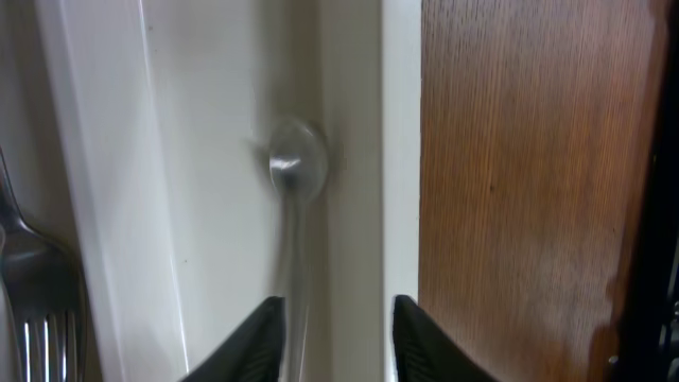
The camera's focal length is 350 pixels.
Q: When shrinking the frame from the right edge only, which survives the crop longest, the spoon seen at x=298, y=150 or the small fork seen at x=40, y=274?
A: The small fork.
Q: Fill the blank with left or right so the sentence is correct for the camera view: 'The gripper is not to the ___ of the small fork seen at x=40, y=274.'
A: Left.
